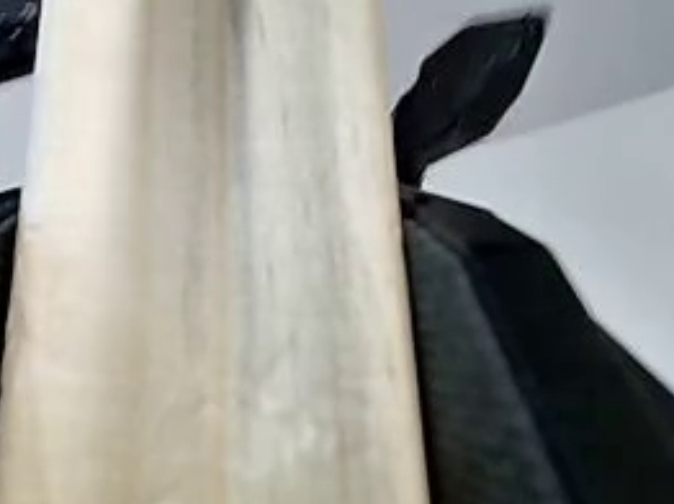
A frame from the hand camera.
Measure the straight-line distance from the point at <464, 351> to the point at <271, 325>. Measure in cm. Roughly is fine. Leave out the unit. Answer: 2
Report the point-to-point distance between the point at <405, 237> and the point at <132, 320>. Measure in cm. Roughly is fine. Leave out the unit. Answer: 3
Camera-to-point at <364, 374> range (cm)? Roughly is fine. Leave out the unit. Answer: 8
